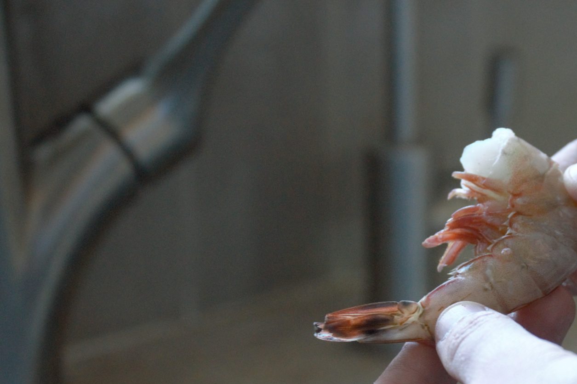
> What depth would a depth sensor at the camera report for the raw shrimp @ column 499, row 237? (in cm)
About 39.8 cm.
